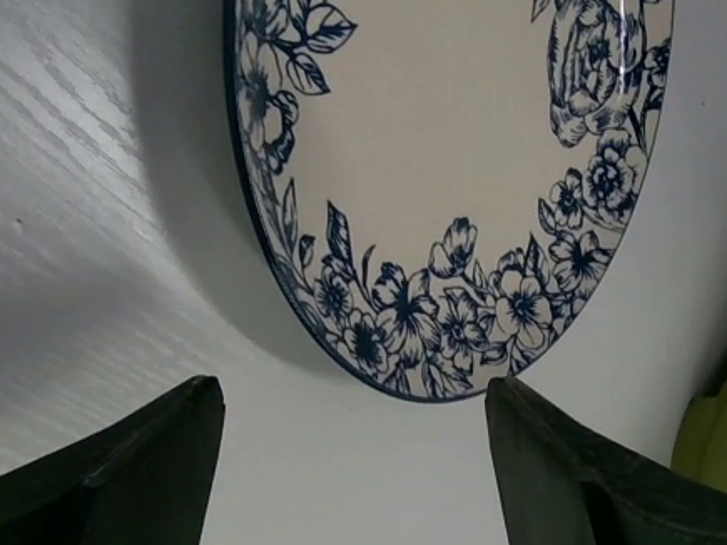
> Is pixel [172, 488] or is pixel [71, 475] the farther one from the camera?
My answer is pixel [172, 488].
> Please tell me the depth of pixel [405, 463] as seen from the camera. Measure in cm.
Around 24.9 cm.
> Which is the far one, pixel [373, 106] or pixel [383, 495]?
Looks like pixel [383, 495].
